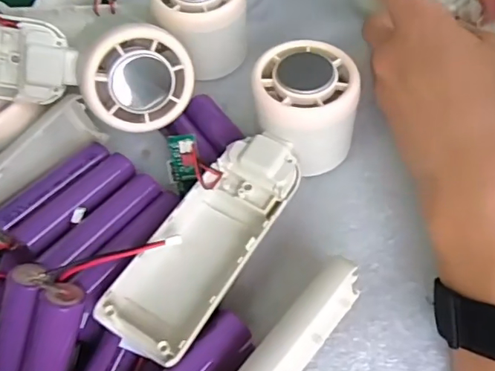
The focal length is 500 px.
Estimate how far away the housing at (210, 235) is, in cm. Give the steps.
Endpoints: (284, 140), (126, 350)
True span: about 12.9 cm
Span in the image = sqrt((284 - 126)^2 + (350 - 140)^2) = 263 px
Depth = focal length * true span / span in the image = 500 * 12.9 / 263 = 24.5 cm
